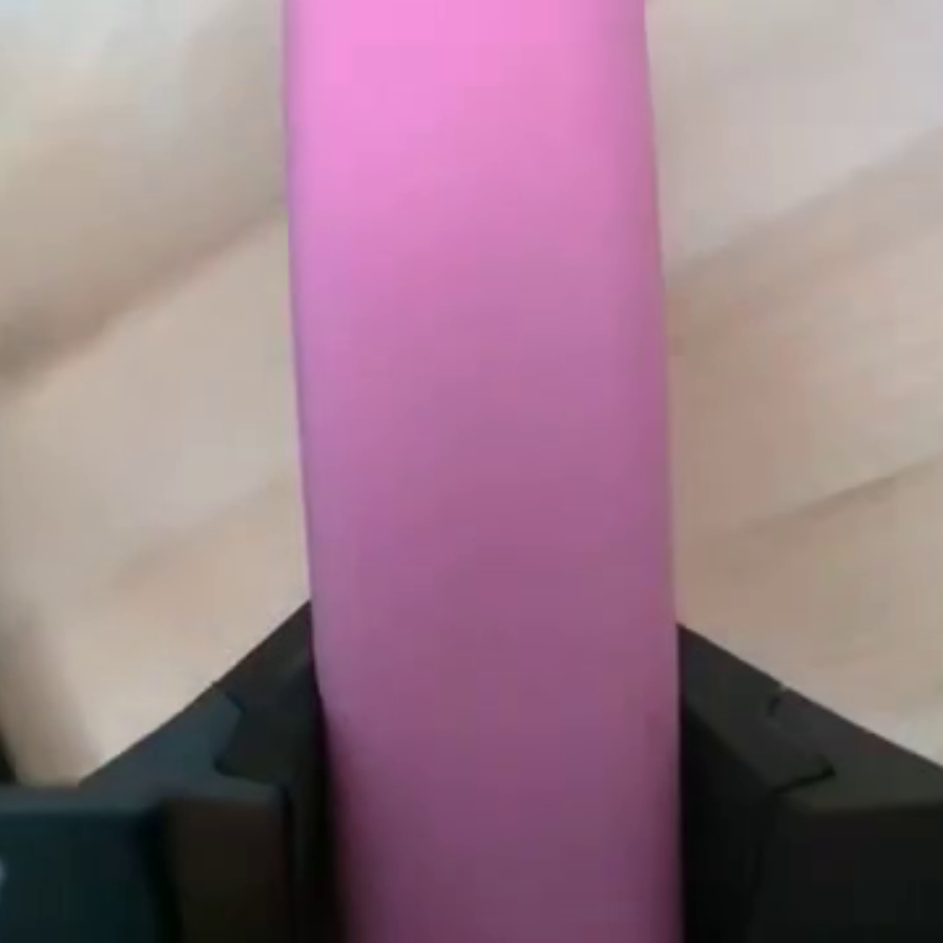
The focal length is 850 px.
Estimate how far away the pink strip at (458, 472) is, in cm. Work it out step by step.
Real span ≈ 3.1 cm
Edge pixels: (306, 478), (667, 464)
Span in pixels = sqrt((667 - 306)^2 + (478 - 464)^2) = 361 px
Distance = focal length * real span / span in pixels = 850 * 3.1 / 361 = 7.3 cm
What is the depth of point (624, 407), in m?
0.070
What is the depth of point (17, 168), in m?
0.193
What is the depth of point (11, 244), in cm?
19.7
